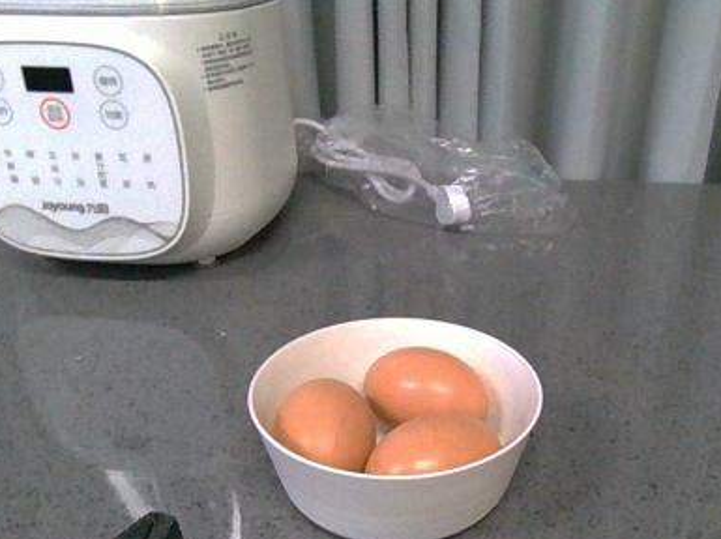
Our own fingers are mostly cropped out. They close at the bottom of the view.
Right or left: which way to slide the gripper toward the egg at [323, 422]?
Left
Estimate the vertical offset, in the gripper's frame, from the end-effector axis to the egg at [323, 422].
Down: 9.5 centimetres
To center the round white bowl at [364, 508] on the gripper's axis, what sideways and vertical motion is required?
Left: 2.5 centimetres and down: 10.9 centimetres
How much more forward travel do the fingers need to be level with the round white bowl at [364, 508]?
13.2 centimetres
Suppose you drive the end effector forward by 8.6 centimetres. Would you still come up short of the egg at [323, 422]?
Yes
